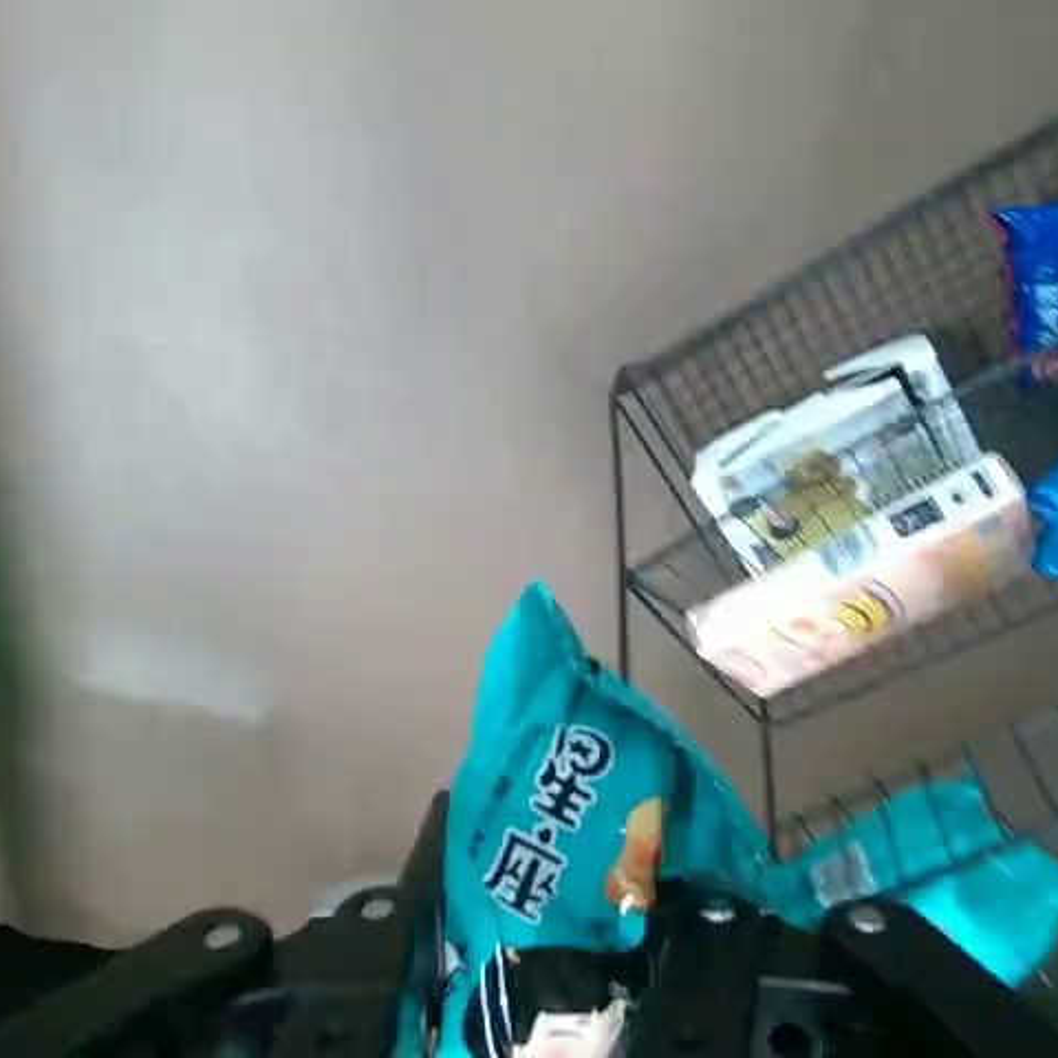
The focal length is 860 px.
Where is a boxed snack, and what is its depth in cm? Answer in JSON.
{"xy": [946, 545], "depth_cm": 36.3}
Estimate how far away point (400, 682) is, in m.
0.682
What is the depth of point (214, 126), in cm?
53.5
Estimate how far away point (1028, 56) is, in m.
0.457
